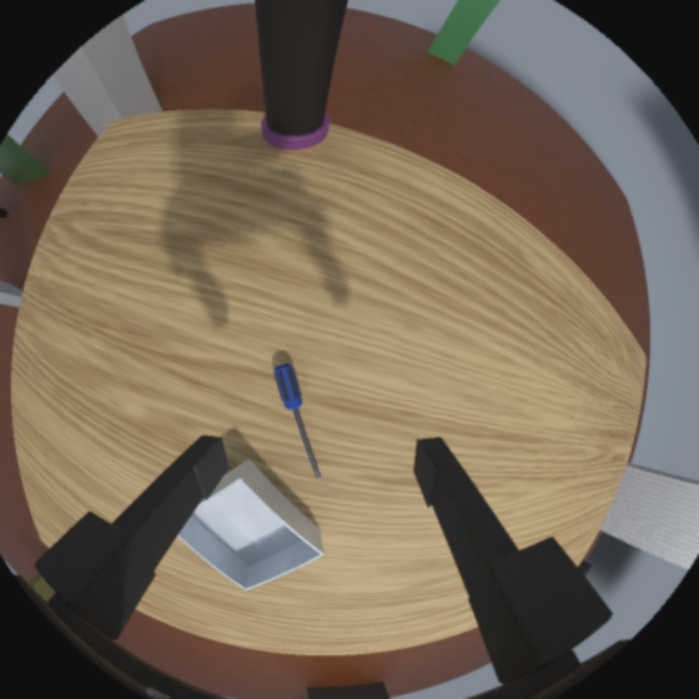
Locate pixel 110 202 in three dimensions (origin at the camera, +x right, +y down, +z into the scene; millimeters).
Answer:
(-329, -202, 190)

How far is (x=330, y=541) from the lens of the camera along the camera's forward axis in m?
0.242

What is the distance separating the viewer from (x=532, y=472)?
0.305 metres

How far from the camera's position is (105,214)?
189mm

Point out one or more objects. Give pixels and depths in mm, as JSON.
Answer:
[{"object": "tray", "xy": [251, 529], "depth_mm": 222}, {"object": "screwdriver", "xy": [292, 403], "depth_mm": 220}]

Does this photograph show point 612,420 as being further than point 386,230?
Yes

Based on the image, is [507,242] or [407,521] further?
[507,242]

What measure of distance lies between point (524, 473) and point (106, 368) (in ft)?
1.970

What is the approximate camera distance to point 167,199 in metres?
0.210

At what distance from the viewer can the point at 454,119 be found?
3.434ft

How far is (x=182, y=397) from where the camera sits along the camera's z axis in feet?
0.709

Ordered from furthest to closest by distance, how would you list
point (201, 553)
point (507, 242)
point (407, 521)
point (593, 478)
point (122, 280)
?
point (593, 478) > point (507, 242) > point (407, 521) > point (122, 280) > point (201, 553)

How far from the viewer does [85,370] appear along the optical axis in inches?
7.35

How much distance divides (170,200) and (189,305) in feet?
0.473

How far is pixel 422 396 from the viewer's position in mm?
264

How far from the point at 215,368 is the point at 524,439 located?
42.1cm

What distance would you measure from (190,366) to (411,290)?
24.6 cm

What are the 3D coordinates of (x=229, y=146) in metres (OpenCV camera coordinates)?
(-0.156, -0.262, 0.224)
